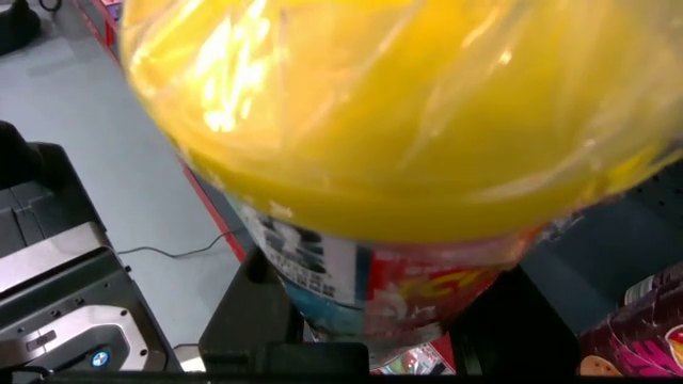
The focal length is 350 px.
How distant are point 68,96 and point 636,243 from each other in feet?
7.406

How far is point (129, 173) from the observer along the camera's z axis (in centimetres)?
152.4

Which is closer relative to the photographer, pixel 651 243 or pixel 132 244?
pixel 651 243

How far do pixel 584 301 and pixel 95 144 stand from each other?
1.885 meters

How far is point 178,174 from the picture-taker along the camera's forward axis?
4.977 feet

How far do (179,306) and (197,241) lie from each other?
241 millimetres

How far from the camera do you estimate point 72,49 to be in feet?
6.456

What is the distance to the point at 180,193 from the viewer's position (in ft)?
4.823

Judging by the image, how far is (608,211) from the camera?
42.3 cm

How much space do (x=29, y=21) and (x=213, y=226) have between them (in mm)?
1596

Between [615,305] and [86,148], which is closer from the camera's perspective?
[615,305]

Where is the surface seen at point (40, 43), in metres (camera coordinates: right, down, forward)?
(-1.699, -0.849, 1.989)

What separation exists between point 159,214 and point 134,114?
609 millimetres

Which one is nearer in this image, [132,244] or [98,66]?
[132,244]

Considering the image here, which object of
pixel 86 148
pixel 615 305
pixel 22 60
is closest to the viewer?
pixel 615 305

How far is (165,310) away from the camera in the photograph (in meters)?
1.252

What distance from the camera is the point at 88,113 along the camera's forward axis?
171.1 cm

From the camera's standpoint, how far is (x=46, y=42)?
1996 millimetres

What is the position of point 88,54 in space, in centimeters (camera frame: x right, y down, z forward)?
(-139.8, -76.5, 193.9)

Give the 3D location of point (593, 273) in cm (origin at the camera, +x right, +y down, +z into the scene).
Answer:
(26.4, 8.4, 37.3)

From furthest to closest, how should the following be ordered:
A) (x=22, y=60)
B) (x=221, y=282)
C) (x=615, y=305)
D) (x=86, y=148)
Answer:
(x=22, y=60) > (x=86, y=148) > (x=221, y=282) > (x=615, y=305)

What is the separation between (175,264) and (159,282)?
0.082 metres

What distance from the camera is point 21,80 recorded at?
5.967ft
